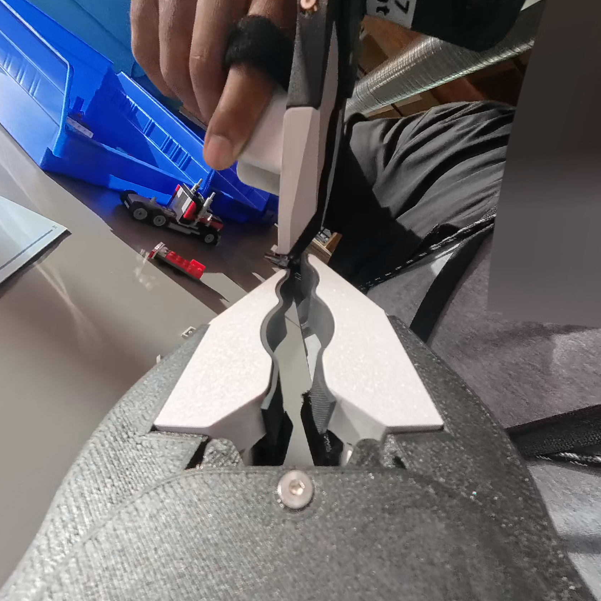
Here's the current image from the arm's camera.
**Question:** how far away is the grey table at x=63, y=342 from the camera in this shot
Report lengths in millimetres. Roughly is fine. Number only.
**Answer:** 160

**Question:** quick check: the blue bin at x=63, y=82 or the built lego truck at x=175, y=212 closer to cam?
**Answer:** blue bin

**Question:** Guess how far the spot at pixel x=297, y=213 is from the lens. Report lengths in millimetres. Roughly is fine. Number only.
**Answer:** 136

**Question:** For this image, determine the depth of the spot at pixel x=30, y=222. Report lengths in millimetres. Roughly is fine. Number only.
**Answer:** 211

